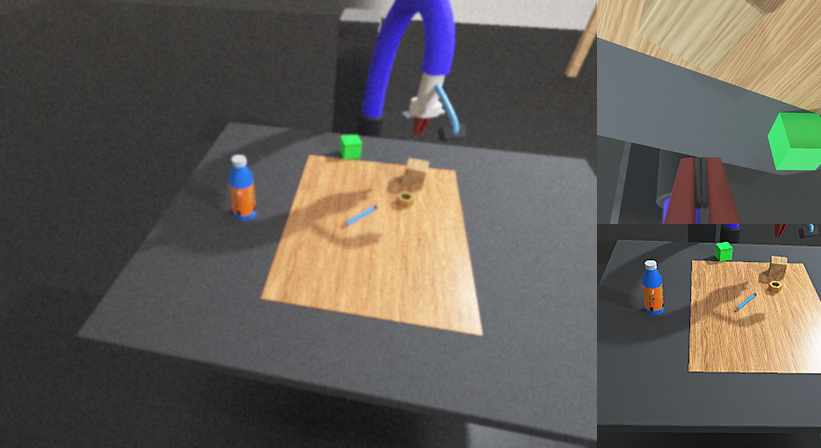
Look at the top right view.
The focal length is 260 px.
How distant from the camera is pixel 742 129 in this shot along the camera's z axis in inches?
12.80

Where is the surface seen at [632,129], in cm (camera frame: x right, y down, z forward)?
(-9.4, 2.2, 31.3)

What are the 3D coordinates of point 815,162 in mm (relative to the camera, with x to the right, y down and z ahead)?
(123, 59, 300)

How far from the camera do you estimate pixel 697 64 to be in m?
0.168

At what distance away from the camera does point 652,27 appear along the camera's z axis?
0.475 feet

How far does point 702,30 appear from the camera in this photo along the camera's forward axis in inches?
5.85

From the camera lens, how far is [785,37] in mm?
220

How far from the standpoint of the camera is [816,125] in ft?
0.972

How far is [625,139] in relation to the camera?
328mm

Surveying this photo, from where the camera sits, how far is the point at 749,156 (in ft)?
1.244

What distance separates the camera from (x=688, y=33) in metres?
0.149

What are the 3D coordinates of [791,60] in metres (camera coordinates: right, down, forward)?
(0.077, -0.048, 0.240)
